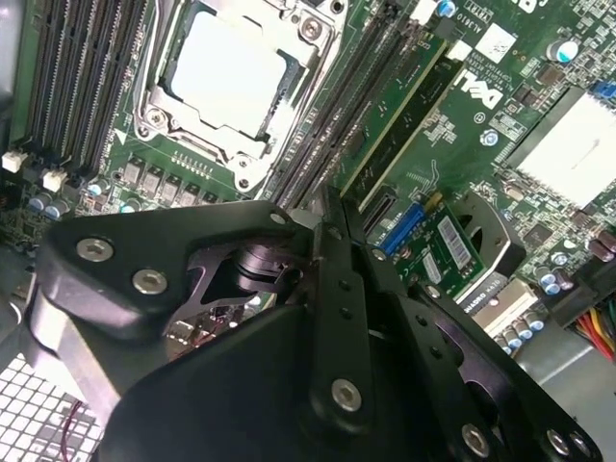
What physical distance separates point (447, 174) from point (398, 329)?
12.3 centimetres

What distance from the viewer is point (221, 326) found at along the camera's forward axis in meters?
0.25

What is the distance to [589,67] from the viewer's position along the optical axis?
0.541 feet

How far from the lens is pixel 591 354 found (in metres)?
0.21

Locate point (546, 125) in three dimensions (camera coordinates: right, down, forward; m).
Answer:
(0.110, -0.047, 0.172)

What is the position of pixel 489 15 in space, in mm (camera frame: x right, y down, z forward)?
(76, -88, 157)

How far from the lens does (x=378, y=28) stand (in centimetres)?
16.0

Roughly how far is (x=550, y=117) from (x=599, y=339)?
0.389ft

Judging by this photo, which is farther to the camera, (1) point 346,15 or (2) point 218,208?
(1) point 346,15

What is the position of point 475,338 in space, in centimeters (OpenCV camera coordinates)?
(4.8, 3.1, 10.8)

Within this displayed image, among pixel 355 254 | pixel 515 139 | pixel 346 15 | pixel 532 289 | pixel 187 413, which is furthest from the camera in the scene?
pixel 532 289

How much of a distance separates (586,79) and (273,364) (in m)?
0.19

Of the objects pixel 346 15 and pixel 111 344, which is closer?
pixel 111 344

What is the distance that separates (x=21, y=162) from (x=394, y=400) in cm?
20.7

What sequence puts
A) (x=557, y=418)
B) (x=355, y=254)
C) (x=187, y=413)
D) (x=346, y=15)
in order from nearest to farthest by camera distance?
1. (x=187, y=413)
2. (x=557, y=418)
3. (x=355, y=254)
4. (x=346, y=15)

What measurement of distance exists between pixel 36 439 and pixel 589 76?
0.46 m

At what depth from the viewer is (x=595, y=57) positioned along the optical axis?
0.16 metres

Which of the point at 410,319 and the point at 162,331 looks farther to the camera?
the point at 410,319

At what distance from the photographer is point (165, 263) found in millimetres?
79

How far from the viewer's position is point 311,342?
7.5 centimetres

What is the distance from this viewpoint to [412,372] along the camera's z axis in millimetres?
81

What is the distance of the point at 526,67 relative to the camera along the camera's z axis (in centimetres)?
16.6
